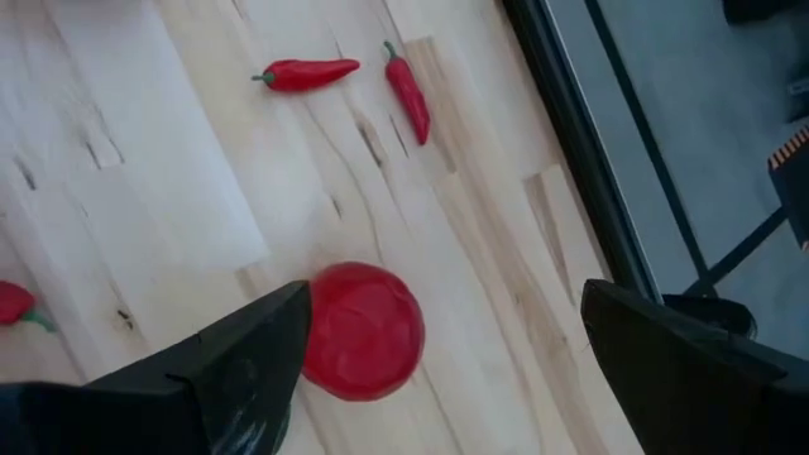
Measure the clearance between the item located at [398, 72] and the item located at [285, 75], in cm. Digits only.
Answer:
2.1
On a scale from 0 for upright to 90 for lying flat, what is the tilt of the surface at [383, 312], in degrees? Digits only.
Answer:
70
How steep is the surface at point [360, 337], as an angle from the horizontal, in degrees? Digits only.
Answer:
19
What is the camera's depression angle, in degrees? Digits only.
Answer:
66
